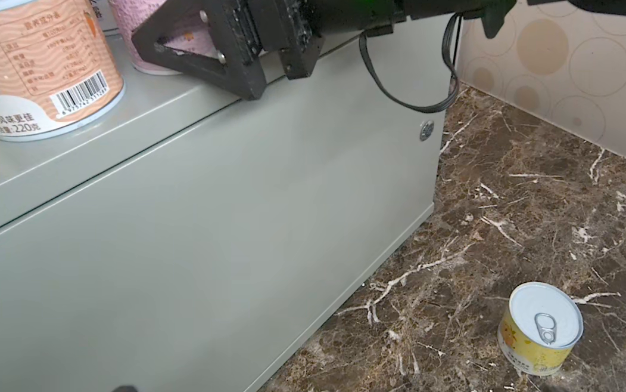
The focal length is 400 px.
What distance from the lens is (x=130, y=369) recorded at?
31.5 centimetres

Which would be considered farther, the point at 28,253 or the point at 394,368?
the point at 394,368

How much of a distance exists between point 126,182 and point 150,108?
0.143 feet

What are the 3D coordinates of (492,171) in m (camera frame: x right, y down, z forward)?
(0.313, -0.041, 0.671)

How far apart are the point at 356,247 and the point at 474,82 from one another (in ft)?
2.112

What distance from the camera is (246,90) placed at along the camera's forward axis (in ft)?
0.726

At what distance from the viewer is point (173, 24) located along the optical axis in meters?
0.219

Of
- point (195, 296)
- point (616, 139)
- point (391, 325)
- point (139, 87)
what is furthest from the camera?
point (616, 139)

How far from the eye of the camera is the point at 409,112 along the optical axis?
43.6 centimetres

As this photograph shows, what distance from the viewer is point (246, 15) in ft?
0.663

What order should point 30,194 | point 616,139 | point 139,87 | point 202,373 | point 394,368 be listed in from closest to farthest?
1. point 30,194
2. point 139,87
3. point 202,373
4. point 394,368
5. point 616,139

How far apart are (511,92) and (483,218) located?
1.339ft

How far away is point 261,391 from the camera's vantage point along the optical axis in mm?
473

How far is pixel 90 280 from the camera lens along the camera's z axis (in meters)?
0.256

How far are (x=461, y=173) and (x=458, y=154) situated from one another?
4.8 cm

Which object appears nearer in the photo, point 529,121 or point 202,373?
point 202,373

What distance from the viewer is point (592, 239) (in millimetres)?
557

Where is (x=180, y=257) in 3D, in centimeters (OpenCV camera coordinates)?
(-9.4, 4.1, 29.9)

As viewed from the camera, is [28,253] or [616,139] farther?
[616,139]

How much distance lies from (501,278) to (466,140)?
11.30 inches

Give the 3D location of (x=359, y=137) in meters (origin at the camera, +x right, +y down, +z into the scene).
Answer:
(0.047, -0.055, 0.391)

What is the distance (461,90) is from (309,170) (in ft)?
2.061

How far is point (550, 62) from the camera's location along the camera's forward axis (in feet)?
2.504
